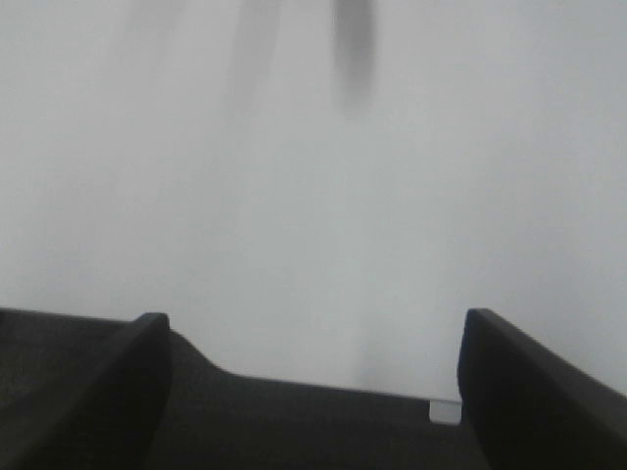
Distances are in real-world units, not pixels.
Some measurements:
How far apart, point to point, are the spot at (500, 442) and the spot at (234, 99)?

about 34.9 centimeters

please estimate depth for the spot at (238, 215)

about 35.9 centimeters

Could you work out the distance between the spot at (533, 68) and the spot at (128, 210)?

about 33.5 centimeters

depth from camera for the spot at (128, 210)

about 36.4 centimeters

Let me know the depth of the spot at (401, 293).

about 33.3 centimeters

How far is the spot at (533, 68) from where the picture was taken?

about 39.7 centimeters

